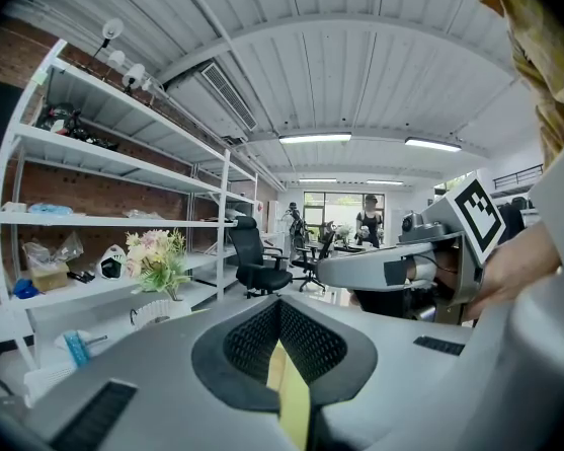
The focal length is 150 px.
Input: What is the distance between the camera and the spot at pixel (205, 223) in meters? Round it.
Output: 1.7 meters
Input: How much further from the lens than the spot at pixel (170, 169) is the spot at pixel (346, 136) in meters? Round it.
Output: 0.6 meters
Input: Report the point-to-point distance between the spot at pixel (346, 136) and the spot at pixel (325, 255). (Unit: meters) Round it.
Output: 2.1 meters
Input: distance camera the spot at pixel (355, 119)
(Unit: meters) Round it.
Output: 2.3 meters
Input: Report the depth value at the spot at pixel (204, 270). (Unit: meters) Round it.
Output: 2.5 meters
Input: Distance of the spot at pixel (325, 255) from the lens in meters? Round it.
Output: 2.5 meters
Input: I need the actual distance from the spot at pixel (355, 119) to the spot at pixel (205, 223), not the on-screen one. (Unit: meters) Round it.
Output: 3.0 meters
